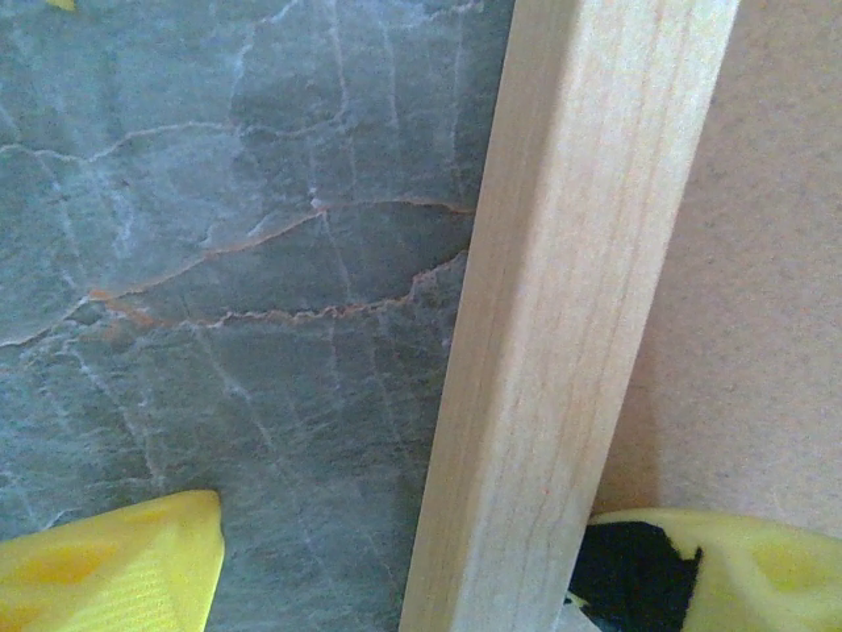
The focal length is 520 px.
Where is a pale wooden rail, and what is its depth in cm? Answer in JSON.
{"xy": [607, 88], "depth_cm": 6.3}
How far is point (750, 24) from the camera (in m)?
0.079
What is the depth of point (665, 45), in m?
0.063
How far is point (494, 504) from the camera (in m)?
0.077
